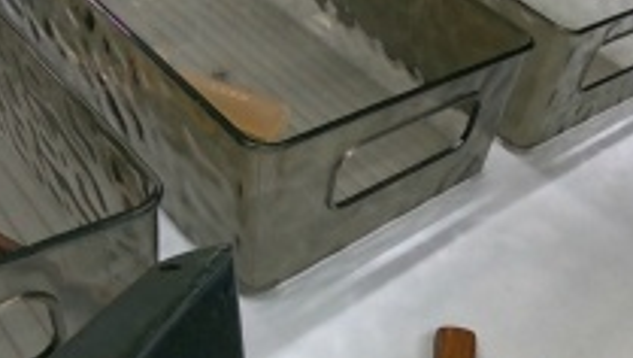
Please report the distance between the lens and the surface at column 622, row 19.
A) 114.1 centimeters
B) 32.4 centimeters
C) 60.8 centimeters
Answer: B) 32.4 centimeters
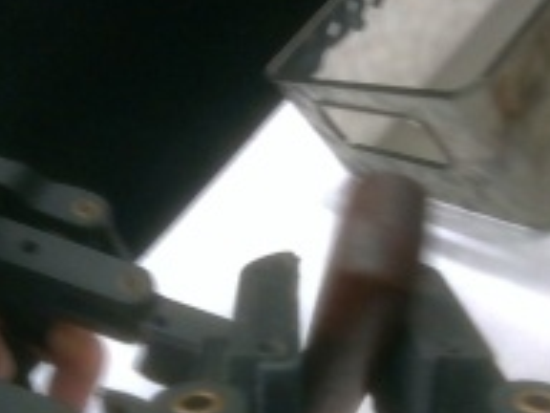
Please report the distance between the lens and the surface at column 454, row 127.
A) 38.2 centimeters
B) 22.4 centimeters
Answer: B) 22.4 centimeters
